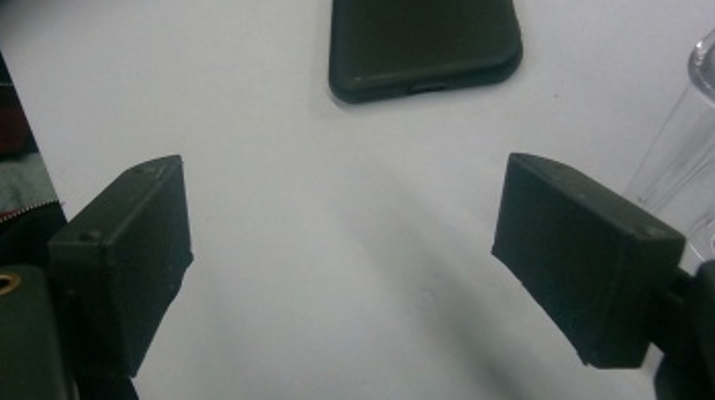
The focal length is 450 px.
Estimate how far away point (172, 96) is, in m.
0.231
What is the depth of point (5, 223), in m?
0.245
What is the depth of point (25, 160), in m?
0.310
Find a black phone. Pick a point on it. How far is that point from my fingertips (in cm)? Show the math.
Where the fingertips would meet: pixel (347, 217), depth ≈ 11.2 cm
Black phone: pixel (425, 27), depth ≈ 18.5 cm
Ahead = object depth − fingertip depth = 18.5 − 11.2 = 7.3 cm
Right of the fingertips ≈ 3.9 cm
Down from the fingertips ≈ -7.5 cm
Straight-line distance = √(ahead² + right² + down²) = √(7.3² + 3.9² + (-7.5)²) = 11.2 cm
